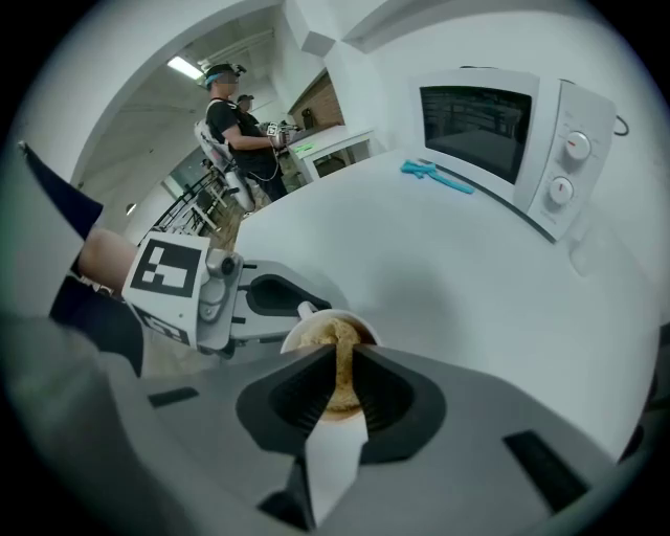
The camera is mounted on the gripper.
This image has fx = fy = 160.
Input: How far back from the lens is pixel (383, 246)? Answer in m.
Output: About 0.265m.
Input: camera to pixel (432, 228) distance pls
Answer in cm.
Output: Around 25.4cm.
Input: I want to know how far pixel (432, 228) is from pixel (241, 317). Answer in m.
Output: approx 0.312m
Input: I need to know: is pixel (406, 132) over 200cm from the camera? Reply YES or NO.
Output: NO
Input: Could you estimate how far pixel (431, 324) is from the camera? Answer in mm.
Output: I'd estimate 173mm.
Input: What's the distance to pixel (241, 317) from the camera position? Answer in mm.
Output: 137mm, roughly.
